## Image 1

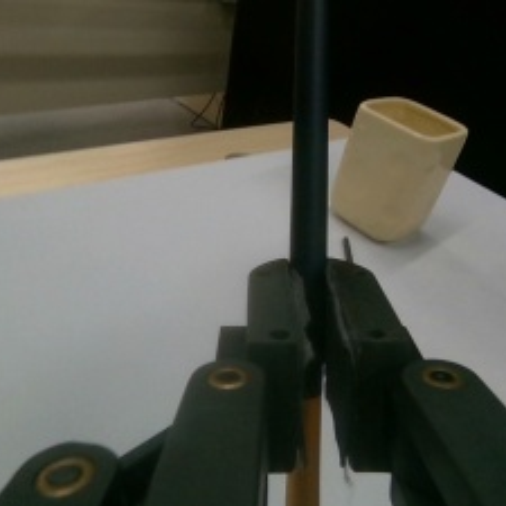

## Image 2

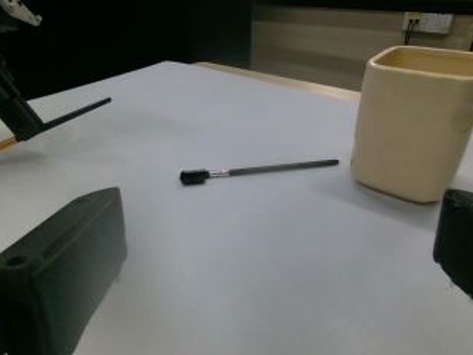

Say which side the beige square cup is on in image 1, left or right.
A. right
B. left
A

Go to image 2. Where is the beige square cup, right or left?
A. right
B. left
A

